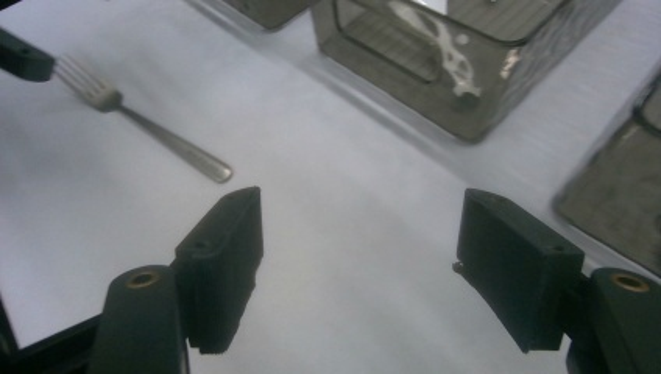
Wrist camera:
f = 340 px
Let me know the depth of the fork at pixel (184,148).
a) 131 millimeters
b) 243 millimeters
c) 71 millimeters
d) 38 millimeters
b)
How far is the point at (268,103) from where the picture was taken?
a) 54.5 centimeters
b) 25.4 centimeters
b)
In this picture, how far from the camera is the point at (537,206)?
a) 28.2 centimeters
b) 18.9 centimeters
b)
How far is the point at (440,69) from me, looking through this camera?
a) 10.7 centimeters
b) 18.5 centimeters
b)
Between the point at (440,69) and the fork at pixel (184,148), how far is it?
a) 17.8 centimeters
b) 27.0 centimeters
a)
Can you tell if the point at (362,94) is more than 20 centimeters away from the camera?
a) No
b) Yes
b)
